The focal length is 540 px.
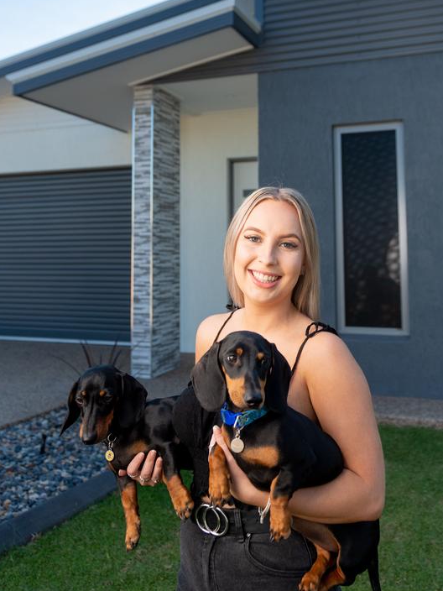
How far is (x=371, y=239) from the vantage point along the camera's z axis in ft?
20.0

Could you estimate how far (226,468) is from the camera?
108 centimetres

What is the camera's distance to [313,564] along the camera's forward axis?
47.6 inches

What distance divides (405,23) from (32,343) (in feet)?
26.5

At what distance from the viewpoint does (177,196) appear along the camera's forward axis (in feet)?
25.6

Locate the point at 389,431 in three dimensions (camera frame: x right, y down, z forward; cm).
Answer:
(150, 122, 480)

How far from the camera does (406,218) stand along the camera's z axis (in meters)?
5.89

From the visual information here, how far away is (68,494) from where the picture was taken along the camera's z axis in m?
3.57

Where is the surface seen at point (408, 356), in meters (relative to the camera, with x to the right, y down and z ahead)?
(2.06, 0.67, 5.90)

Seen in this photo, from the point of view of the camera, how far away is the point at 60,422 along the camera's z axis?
525 cm

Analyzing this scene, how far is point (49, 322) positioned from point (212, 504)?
32.4ft

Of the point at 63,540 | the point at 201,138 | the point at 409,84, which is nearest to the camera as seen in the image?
the point at 63,540

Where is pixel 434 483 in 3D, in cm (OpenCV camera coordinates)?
(145, 128, 367)

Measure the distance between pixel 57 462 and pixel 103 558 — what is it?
163 centimetres

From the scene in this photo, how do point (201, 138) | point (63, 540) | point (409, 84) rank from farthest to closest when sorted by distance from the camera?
point (201, 138) → point (409, 84) → point (63, 540)

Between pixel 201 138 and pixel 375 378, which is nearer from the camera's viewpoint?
pixel 375 378

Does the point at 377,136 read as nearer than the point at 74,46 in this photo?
Yes

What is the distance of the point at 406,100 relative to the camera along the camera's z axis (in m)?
5.91

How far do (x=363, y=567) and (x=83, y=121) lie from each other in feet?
32.5

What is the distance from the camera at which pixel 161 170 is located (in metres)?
7.26

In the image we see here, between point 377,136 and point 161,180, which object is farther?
point 161,180

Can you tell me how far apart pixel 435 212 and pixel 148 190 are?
357cm

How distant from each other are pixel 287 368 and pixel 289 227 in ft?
1.10
